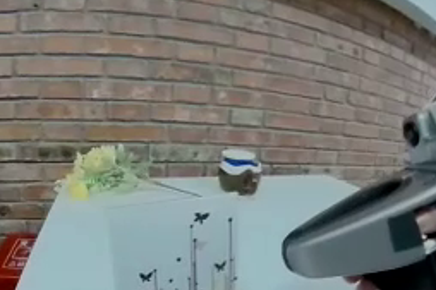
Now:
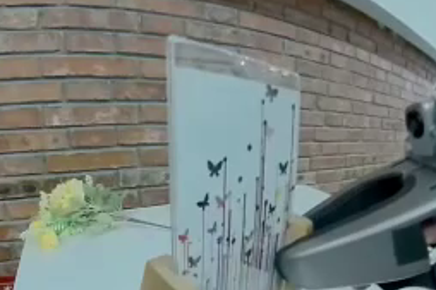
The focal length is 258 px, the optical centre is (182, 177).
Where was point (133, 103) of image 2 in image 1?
[167, 83]
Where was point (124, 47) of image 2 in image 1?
[162, 31]
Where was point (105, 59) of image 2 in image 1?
[144, 41]
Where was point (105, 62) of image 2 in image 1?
[144, 44]
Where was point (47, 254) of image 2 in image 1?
[77, 204]
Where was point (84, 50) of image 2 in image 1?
[126, 32]
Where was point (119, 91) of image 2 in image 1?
[155, 71]
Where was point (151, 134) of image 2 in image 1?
[182, 113]
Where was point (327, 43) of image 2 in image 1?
[360, 39]
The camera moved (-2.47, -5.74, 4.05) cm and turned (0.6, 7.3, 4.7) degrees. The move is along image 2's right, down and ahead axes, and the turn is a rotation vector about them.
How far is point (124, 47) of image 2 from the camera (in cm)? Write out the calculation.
In image 1: (162, 31)
Lens distortion: too large to triangulate
Depth by eye ≈ 60.4 cm
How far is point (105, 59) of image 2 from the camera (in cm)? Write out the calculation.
In image 1: (144, 41)
Lens distortion: too large to triangulate
Depth by eye ≈ 59.5 cm
